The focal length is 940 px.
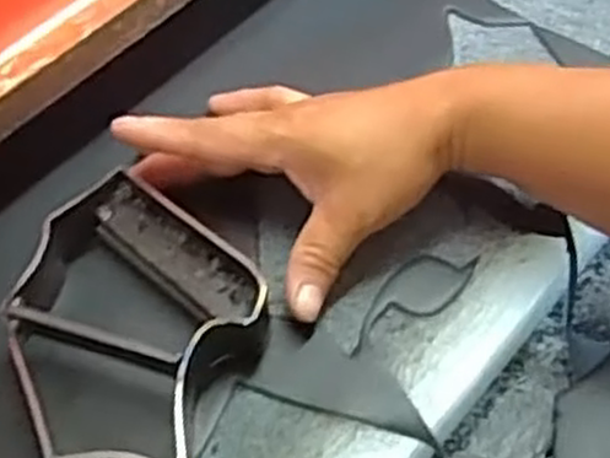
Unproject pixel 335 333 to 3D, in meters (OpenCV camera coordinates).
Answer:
(0.014, 0.048, 0.433)

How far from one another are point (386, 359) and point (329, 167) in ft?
0.295

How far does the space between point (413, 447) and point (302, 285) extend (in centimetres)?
8.6

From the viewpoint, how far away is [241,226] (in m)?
0.471

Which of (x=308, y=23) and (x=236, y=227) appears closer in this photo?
(x=236, y=227)

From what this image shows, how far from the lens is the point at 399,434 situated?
1.318 ft

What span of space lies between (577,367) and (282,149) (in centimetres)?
17.6

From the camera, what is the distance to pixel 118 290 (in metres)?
0.457

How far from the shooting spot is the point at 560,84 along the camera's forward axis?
41.2 cm

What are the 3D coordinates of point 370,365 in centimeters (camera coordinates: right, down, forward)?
(2.9, 6.1, 42.3)

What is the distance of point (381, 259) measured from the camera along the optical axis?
17.91 inches

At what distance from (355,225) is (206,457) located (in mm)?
119

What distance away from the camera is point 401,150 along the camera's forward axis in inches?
16.50

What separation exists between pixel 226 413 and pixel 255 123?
130mm

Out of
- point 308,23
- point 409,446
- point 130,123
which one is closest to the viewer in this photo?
point 409,446

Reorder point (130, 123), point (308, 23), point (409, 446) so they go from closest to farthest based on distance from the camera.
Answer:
1. point (409, 446)
2. point (130, 123)
3. point (308, 23)

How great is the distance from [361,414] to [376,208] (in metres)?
0.091

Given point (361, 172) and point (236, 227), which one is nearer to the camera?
point (361, 172)

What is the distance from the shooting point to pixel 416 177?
0.427 meters

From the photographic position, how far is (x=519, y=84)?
0.417 meters

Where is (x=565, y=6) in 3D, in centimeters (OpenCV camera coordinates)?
(15.7, -13.4, 55.7)

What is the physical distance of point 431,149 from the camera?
421mm

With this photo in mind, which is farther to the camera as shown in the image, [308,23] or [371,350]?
[308,23]
